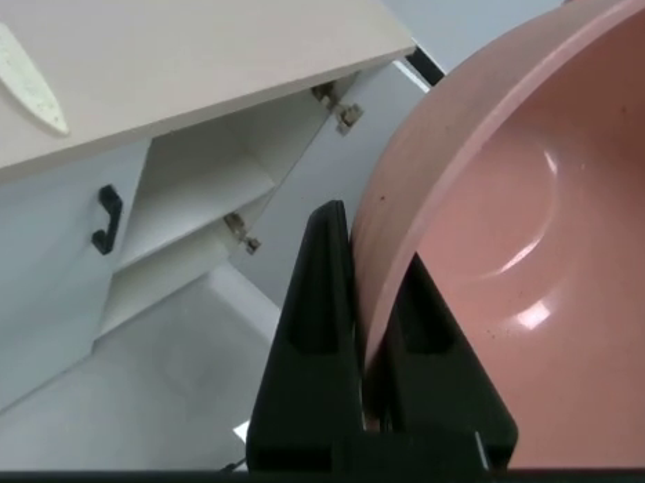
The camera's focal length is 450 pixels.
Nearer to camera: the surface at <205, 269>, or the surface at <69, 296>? the surface at <69, 296>
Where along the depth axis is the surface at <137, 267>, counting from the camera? 944 millimetres
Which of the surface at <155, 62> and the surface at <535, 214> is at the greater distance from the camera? the surface at <155, 62>
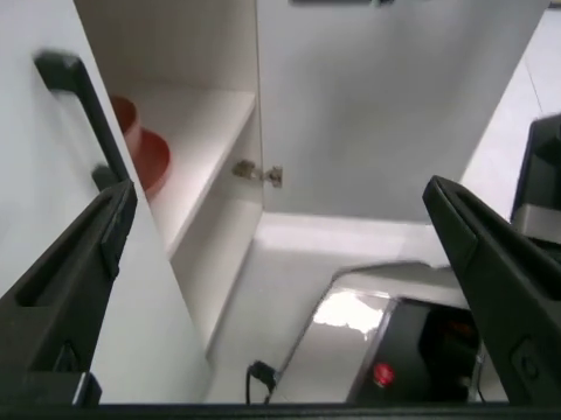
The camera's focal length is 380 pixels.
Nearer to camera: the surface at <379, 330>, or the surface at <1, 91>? the surface at <1, 91>
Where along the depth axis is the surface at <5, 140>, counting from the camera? 157 millimetres
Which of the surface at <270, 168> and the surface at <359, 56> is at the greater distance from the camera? the surface at <270, 168>
